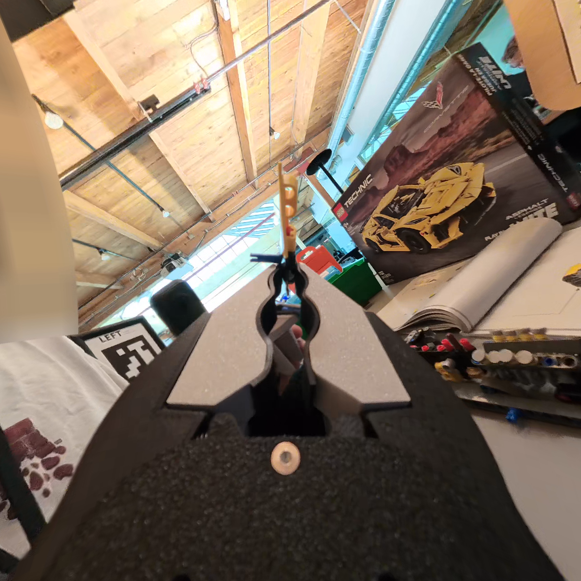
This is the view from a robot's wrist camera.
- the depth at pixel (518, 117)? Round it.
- 31 cm
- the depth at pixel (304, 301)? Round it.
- 10 cm
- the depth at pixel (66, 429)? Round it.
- 27 cm
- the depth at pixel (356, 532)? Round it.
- 4 cm
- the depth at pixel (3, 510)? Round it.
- 19 cm
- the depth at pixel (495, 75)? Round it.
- 32 cm
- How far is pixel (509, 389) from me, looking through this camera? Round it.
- 16 cm
